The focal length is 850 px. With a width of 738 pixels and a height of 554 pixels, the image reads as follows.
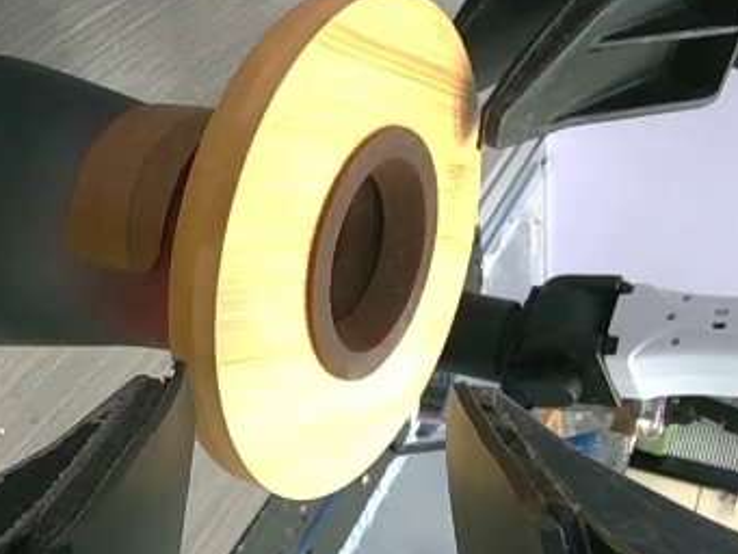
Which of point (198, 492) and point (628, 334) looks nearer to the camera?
point (198, 492)

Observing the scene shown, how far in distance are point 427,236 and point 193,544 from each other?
0.26 meters

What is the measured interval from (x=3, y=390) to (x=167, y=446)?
0.645ft

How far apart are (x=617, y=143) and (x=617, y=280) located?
30.3cm

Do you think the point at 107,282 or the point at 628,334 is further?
the point at 628,334

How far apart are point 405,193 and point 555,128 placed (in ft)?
0.17

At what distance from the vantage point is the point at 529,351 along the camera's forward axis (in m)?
0.58

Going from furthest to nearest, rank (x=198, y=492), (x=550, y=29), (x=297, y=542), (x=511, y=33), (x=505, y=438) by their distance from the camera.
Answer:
(x=297, y=542)
(x=198, y=492)
(x=511, y=33)
(x=550, y=29)
(x=505, y=438)

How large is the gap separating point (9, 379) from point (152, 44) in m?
0.14

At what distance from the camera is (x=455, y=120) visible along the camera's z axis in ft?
0.76

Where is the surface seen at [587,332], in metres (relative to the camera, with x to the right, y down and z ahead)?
(0.143, 0.036, 0.562)

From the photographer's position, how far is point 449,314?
25.3 centimetres

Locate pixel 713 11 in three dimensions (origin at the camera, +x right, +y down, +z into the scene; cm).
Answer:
(9.7, -7.4, 24.3)

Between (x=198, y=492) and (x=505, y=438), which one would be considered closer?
(x=505, y=438)

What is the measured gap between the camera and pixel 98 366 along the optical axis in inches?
13.06

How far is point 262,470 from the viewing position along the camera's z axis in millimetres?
175

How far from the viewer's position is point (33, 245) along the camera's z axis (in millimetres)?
210

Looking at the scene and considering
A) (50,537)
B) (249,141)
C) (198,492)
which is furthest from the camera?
(198,492)

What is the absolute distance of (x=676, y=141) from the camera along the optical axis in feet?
2.67

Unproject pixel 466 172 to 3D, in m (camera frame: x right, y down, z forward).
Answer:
(0.028, -0.030, 0.245)

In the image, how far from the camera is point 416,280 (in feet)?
0.74

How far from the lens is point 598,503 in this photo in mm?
87

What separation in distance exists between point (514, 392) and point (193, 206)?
0.46 metres
